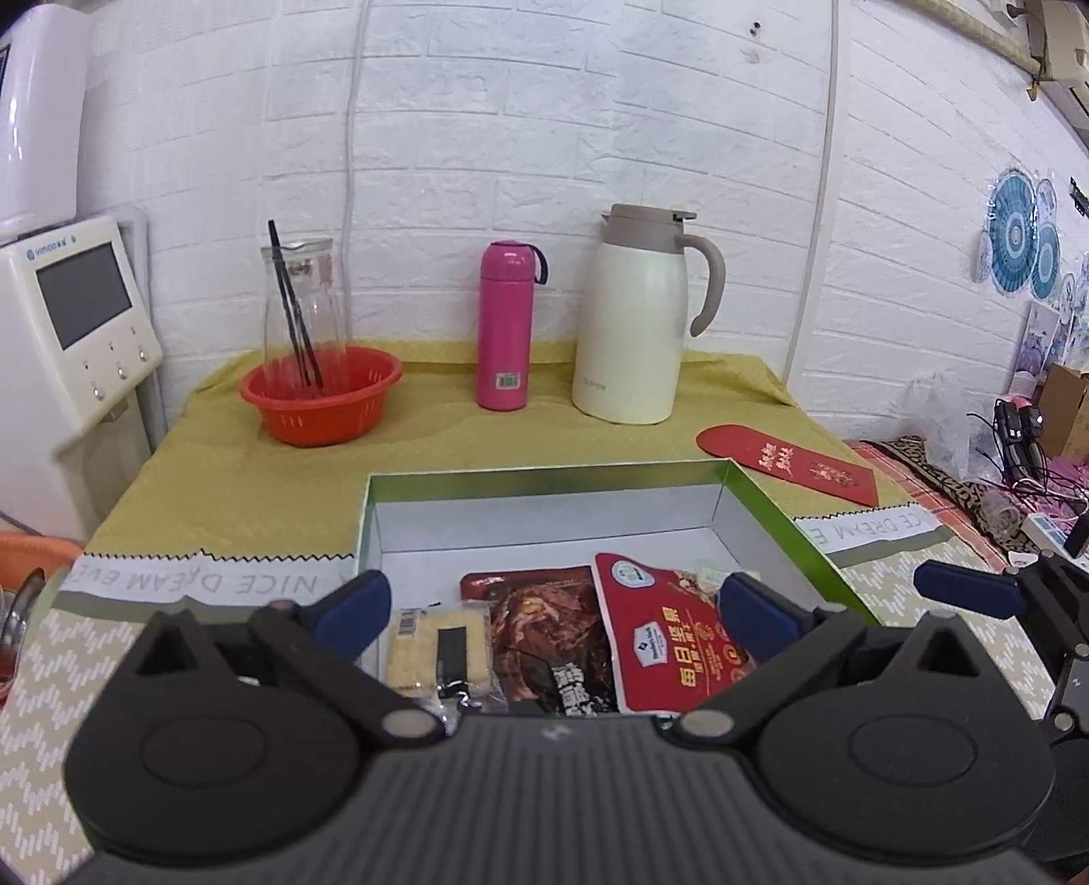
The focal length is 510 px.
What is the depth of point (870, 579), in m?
0.37
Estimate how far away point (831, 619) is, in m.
0.09
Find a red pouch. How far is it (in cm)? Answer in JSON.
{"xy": [674, 655], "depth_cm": 25.6}
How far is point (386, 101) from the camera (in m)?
0.47
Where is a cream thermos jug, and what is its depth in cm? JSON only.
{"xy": [633, 318], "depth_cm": 55.7}
